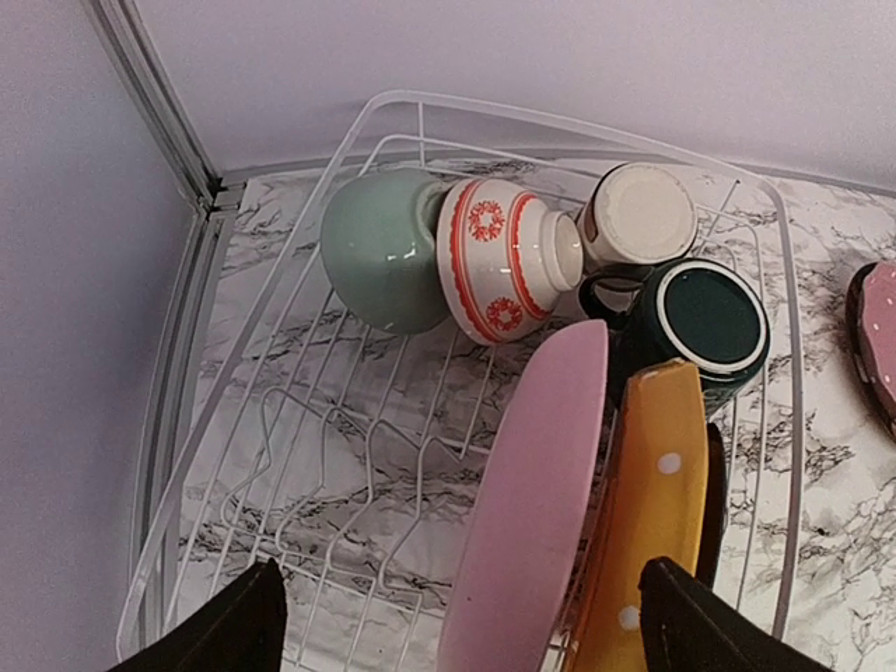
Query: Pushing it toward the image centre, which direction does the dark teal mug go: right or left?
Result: Left.
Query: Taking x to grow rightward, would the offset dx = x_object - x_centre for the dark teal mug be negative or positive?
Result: Positive.
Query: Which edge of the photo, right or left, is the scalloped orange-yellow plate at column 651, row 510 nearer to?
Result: Right.
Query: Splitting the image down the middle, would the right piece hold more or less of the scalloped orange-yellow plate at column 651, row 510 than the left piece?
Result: More.
